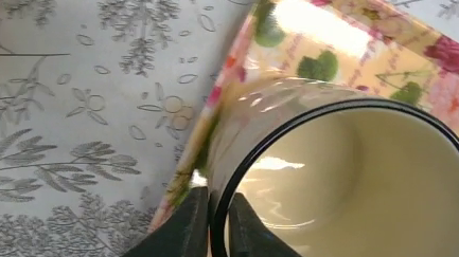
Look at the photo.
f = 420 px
Q: Fingertips: closer than 200 millimetres to the floral tray at (x=314, y=26)? (yes/no)
A: yes
